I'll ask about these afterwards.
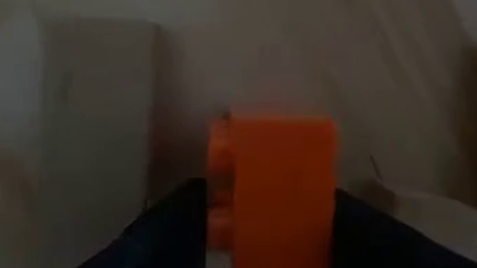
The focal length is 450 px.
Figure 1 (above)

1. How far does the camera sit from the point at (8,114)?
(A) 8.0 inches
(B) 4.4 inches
(B) 4.4 inches
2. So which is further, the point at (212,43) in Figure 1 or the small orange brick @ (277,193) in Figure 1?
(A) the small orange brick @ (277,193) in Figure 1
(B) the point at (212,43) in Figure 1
(B) the point at (212,43) in Figure 1
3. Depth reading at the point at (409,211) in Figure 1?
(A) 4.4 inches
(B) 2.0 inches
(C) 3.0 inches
(A) 4.4 inches
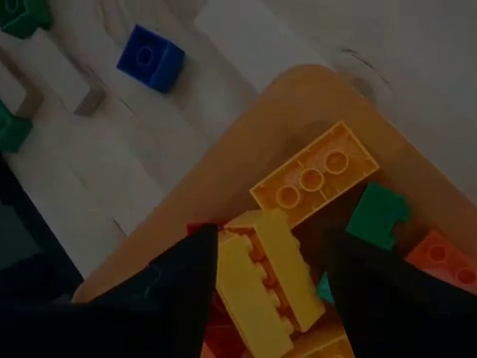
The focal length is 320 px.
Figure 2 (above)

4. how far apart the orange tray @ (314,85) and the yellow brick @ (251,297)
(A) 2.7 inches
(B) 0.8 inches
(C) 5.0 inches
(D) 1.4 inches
(C) 5.0 inches
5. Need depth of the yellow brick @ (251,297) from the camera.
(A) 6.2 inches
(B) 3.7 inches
(A) 6.2 inches
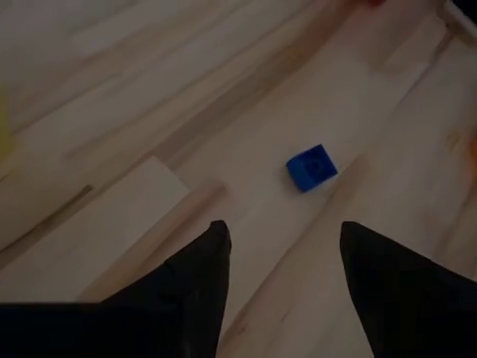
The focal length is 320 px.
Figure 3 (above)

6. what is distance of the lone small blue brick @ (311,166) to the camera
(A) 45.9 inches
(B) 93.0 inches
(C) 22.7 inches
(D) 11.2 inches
(D) 11.2 inches
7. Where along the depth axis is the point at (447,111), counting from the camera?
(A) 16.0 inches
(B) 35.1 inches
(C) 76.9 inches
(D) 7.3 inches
(A) 16.0 inches
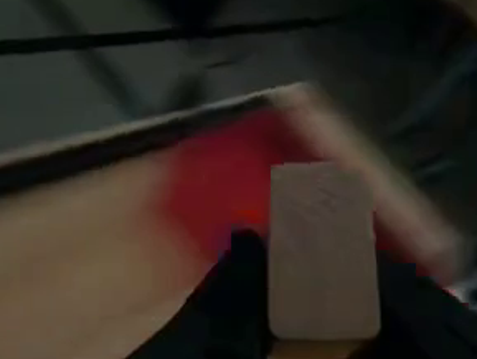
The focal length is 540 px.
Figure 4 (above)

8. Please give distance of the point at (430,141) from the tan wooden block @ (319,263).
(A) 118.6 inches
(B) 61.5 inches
(A) 118.6 inches
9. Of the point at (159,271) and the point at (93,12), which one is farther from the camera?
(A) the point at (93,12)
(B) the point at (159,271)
(A) the point at (93,12)
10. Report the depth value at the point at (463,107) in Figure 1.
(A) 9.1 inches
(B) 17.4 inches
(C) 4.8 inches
(C) 4.8 inches
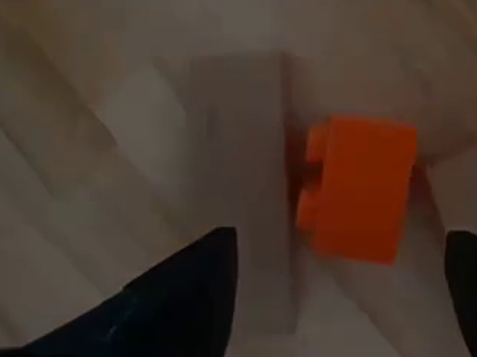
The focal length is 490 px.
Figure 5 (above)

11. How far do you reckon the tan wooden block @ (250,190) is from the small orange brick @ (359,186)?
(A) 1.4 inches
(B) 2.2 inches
(A) 1.4 inches
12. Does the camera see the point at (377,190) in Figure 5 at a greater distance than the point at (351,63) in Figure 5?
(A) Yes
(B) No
(B) No
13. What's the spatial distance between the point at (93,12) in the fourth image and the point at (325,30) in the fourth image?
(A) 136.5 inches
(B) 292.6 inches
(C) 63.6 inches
(C) 63.6 inches
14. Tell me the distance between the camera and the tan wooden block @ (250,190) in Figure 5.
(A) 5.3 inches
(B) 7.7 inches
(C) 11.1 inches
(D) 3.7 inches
(A) 5.3 inches
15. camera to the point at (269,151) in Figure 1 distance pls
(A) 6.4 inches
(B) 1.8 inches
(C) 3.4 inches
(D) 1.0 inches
(C) 3.4 inches
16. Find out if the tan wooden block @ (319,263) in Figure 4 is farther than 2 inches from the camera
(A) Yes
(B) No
(A) Yes
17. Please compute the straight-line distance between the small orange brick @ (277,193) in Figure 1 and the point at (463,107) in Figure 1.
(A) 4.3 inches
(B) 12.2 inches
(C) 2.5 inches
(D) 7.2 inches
(C) 2.5 inches
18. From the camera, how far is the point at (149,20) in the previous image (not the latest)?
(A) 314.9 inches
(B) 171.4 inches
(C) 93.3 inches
(C) 93.3 inches
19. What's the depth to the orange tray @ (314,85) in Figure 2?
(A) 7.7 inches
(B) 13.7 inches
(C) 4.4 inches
(A) 7.7 inches
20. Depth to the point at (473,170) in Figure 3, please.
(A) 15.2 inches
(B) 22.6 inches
(A) 15.2 inches
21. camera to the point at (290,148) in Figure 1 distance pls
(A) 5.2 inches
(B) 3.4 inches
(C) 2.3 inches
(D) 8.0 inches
(B) 3.4 inches
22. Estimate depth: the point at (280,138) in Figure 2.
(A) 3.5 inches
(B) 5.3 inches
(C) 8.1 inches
(C) 8.1 inches
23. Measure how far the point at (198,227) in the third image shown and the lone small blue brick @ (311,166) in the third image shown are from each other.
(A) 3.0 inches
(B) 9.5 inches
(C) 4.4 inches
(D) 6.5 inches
(C) 4.4 inches
